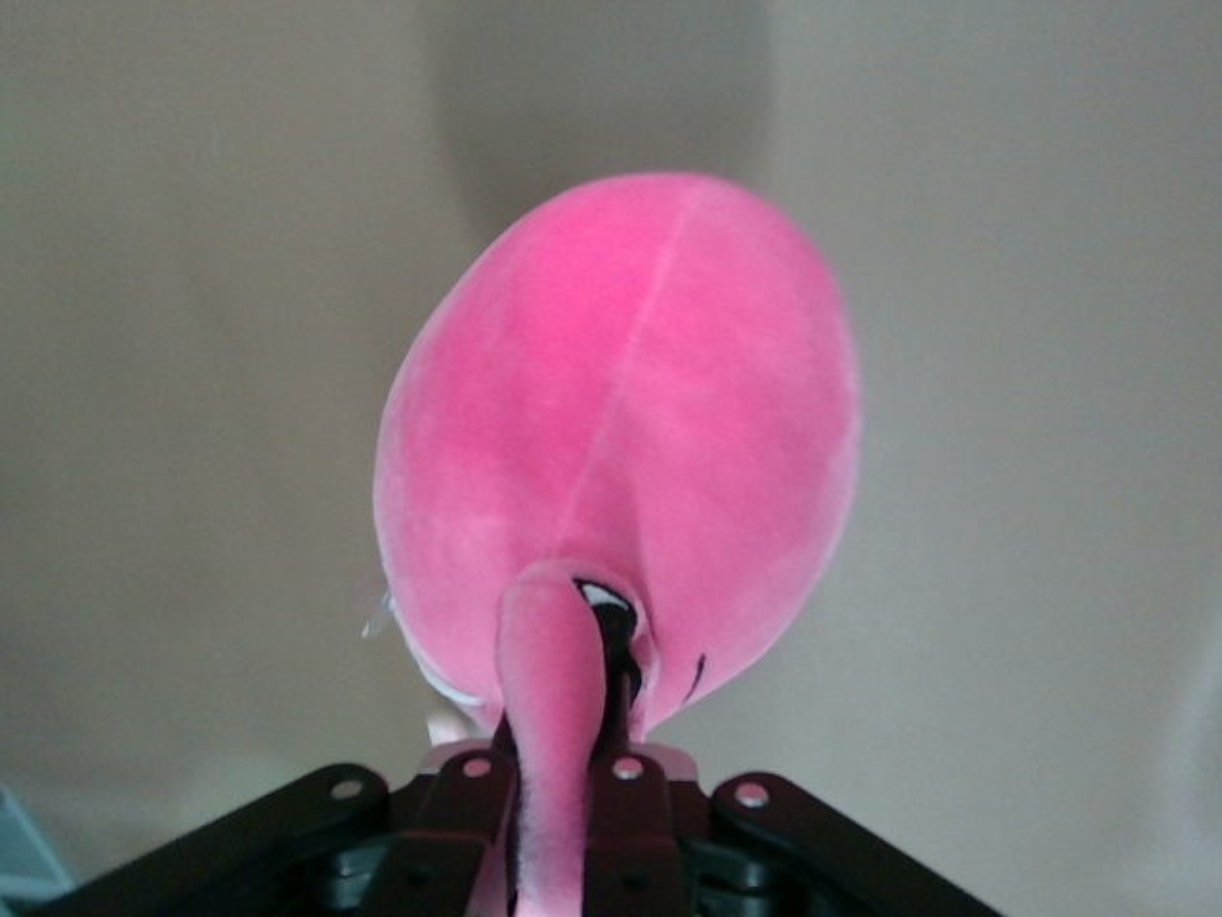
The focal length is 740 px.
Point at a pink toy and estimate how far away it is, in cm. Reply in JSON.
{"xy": [621, 411], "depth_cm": 23.0}
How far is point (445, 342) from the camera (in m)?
0.256
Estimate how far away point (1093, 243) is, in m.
0.375
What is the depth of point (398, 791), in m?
0.119
